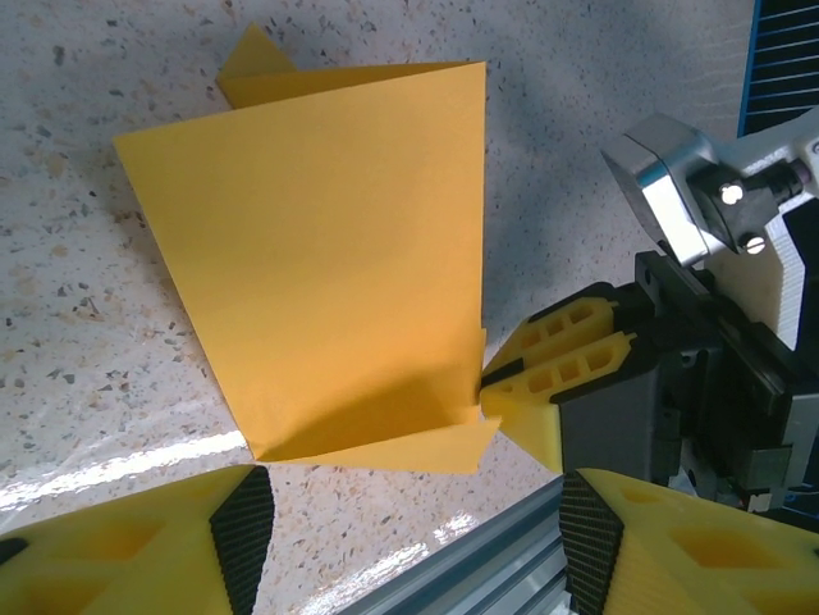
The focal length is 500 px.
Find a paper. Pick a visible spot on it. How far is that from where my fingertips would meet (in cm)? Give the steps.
Where the fingertips would meet: at (416, 490), depth ≈ 9.3 cm
Paper: at (314, 212), depth ≈ 13.2 cm
Ahead = object depth − fingertip depth = 13.2 − 9.3 = 3.9 cm
Right of the fingertips ≈ -2.7 cm
Down from the fingertips ≈ -5.9 cm
Total distance = √(ahead² + right² + down²) = √(3.9² + (-2.7)² + (-5.9)²) = 7.6 cm
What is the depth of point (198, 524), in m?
0.07
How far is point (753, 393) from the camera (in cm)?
15.4
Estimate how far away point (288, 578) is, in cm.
18.0
